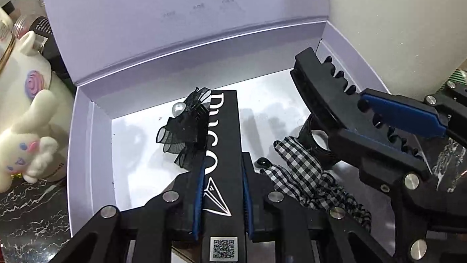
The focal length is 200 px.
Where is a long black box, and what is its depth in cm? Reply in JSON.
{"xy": [224, 231], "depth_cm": 7.3}
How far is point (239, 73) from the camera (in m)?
0.179
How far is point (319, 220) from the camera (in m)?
0.066
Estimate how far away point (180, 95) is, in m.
0.180
